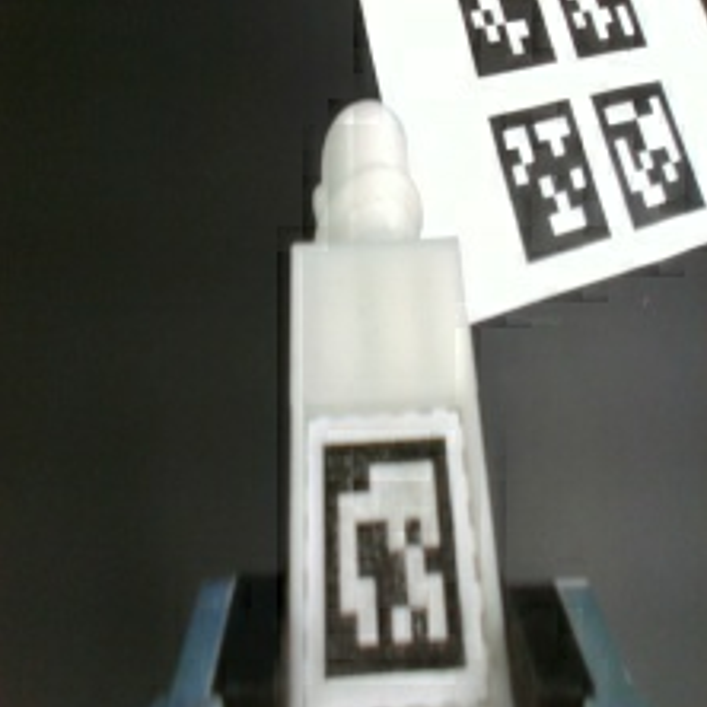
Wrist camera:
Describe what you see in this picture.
A pale block with a rounded tip and a black-and-white square-patterned tag on it is in front of the camera, above a dark surface with a white sheet of similar tags at the upper right.
The spot at pixel [192, 234] is it farther from camera than the marker board seen at [571, 141]? Answer yes or no.
No
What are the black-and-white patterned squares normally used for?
Helping a camera track position
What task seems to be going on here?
Possibly calibrating or tracking a tool
